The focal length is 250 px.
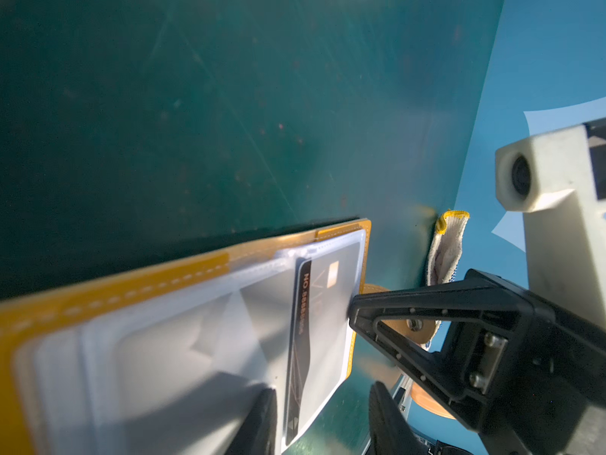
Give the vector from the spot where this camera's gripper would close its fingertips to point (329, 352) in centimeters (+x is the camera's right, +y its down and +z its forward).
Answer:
(0.9, 0.4, 4.3)

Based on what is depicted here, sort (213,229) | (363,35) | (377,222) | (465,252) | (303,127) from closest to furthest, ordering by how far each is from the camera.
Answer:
(213,229) → (303,127) → (363,35) → (377,222) → (465,252)

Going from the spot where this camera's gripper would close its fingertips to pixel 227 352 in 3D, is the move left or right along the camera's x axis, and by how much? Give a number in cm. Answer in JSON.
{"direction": "left", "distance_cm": 2.8}

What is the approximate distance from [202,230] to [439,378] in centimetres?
12.8

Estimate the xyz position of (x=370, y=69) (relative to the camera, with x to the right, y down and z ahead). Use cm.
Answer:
(3.3, -7.0, 12.7)

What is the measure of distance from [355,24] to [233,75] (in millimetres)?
69

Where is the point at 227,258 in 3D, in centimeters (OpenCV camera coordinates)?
(-2.2, 0.9, 7.5)

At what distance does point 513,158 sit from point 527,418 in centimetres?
10.6

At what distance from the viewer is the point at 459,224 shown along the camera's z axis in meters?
0.348

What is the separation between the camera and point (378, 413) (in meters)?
0.072

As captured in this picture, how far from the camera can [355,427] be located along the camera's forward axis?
23.4cm

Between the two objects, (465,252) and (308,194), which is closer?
(308,194)

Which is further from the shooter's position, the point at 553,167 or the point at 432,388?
the point at 432,388

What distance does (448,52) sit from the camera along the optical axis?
23.2 cm

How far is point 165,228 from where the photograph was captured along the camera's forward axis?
6.3cm

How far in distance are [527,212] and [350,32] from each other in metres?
0.113

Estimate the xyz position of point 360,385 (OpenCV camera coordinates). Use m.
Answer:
(0.053, 0.135, 0.219)

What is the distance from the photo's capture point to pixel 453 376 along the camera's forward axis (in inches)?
4.67

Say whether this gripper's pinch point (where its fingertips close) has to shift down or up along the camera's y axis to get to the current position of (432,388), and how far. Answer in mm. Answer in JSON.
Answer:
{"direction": "down", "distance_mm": 19}

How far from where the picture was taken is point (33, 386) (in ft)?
0.146

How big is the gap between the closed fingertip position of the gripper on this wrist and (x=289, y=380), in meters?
0.019

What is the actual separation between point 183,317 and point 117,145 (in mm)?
38

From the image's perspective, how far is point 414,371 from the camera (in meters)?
0.127

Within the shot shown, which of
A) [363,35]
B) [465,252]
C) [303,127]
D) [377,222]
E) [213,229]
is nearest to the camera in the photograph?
[213,229]

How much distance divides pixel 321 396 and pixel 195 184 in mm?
122

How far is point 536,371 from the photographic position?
9.5cm

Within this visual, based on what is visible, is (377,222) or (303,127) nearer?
(303,127)
